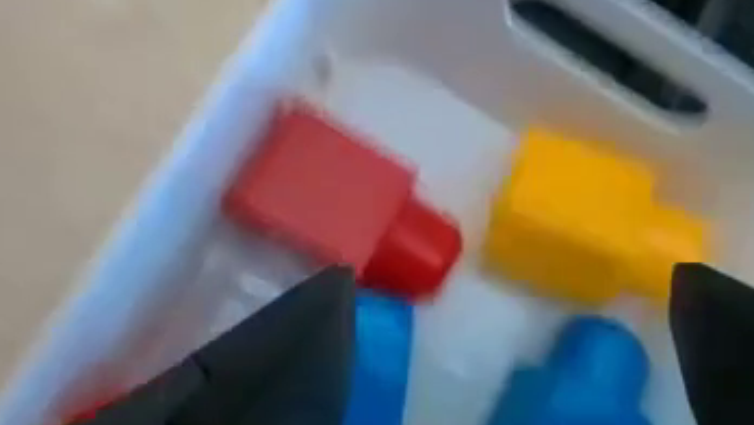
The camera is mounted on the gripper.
If a marble started at the yellow block near (583, 220) and rolled straight toward the left edge of the photo, would it cross the photo's centre line? yes
Suppose the red block near (326, 189) leans over sideways onto the yellow block near (583, 220). Which side of the red block near (326, 189) should be propped, left or right, camera's view? right
If I widen the canvas only on the side where the red block near (326, 189) lies relative to the gripper, do I extend the left or right edge? left
